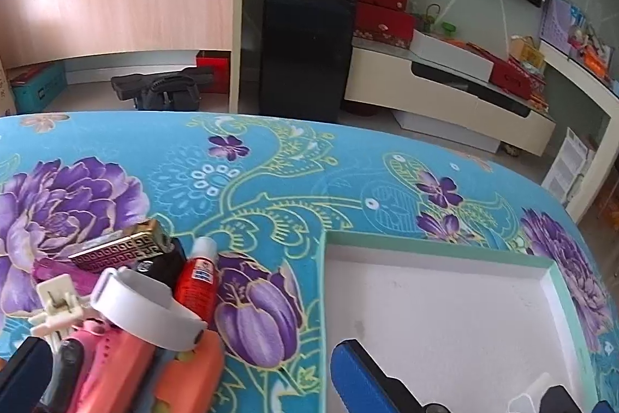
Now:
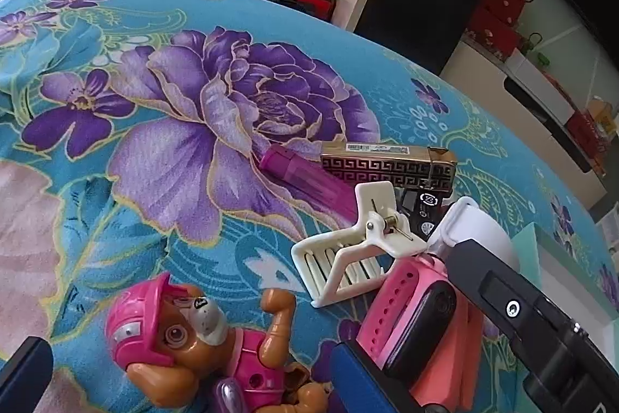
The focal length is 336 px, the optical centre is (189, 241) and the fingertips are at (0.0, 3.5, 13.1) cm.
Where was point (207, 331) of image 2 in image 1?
out of view
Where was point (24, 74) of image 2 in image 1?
out of view
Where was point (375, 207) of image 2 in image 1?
[51, 295]
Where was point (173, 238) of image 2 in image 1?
out of view
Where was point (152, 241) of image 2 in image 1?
out of view
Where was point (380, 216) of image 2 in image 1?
[52, 301]
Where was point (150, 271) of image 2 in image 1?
out of view
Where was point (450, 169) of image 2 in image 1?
[149, 236]
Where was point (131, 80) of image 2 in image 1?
out of view
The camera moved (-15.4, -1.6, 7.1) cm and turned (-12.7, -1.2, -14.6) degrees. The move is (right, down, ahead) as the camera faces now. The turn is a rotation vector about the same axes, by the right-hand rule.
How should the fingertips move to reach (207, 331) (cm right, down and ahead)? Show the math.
Match in image 1: out of view, so can't triangulate
Depth: about 10.0 cm
Right of the camera = (x - centre x) * depth / focal length = (207 - 189) * 10.0 / 336 = 0.5 cm
Down from the camera = (y - centre y) * depth / focal length = (331 - 241) * 10.0 / 336 = 2.7 cm
From the fingertips = (right, down, depth) - fingertips = (0.5, 2.7, 10.0) - (0.0, 3.5, 13.1) = (0.5, -0.8, -3.1) cm
Would closing now pinch that exact spot? maybe
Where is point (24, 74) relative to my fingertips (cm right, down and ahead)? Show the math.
Match in image 1: out of view, so can't triangulate
Depth: about 18.8 cm
Right of the camera: about -11.2 cm
Down from the camera: about -11.4 cm
From the fingertips = (right, down, depth) - fingertips = (-11.2, -11.4, 18.8) - (0.0, 3.5, 13.1) = (-11.2, -14.9, 5.7) cm
Would closing now pinch that exact spot? no
